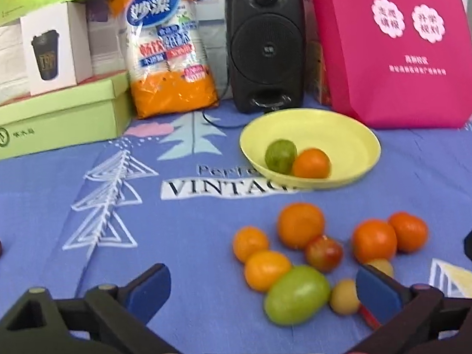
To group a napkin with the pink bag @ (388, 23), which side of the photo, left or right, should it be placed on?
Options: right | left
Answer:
right
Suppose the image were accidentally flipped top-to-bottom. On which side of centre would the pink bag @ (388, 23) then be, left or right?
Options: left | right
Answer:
right
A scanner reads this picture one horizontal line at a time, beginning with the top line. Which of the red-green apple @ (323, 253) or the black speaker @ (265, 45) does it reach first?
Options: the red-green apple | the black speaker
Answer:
the black speaker
